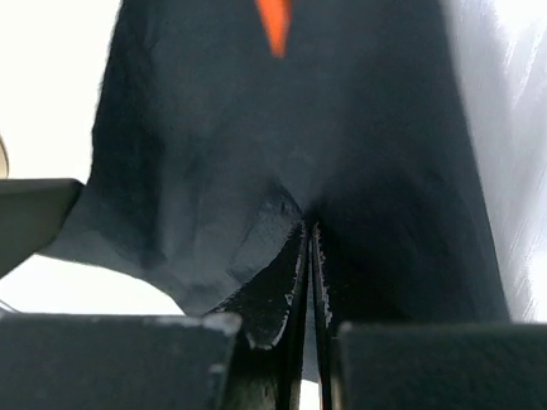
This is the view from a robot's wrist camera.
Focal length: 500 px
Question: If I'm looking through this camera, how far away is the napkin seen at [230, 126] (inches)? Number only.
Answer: 5.7

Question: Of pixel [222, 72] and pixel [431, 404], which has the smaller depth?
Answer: pixel [431, 404]

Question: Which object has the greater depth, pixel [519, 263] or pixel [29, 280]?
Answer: pixel [29, 280]

